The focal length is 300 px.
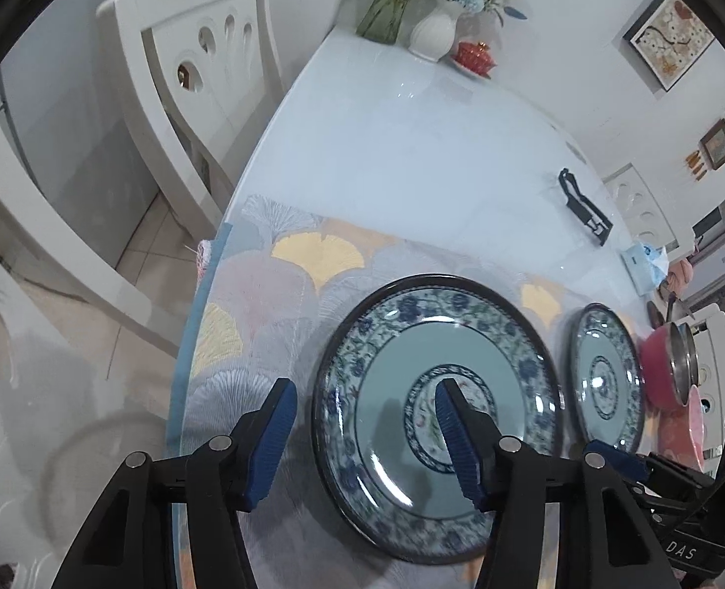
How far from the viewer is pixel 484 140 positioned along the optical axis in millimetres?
378

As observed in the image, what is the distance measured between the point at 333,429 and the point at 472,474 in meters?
0.08

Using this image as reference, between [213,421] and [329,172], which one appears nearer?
[213,421]

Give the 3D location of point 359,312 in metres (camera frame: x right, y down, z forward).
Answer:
(-0.002, 0.009, 0.159)

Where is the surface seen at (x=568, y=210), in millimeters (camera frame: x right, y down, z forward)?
(319, -134, 381)

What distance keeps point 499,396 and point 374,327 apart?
0.10 m

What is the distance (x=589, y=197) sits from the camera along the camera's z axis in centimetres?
47.4

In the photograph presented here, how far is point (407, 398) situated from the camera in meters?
0.16

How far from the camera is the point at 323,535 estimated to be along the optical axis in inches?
4.44

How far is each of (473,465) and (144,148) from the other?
0.32 meters

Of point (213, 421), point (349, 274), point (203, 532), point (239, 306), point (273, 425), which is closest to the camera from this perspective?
point (203, 532)

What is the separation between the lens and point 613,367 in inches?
9.36

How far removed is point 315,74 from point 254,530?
468 millimetres

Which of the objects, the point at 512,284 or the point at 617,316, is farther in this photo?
the point at 617,316

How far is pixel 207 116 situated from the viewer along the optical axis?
27.2 cm

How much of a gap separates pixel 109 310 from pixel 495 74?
0.93 m

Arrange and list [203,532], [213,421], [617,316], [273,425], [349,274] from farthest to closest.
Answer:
[617,316] → [349,274] → [213,421] → [273,425] → [203,532]

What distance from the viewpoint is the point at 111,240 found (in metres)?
0.75

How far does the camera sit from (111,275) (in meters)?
0.17

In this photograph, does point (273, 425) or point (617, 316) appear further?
point (617, 316)

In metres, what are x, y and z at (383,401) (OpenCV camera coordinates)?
(0.011, 0.056, 0.153)

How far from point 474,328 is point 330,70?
0.40 metres

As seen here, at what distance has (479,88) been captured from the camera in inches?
21.04
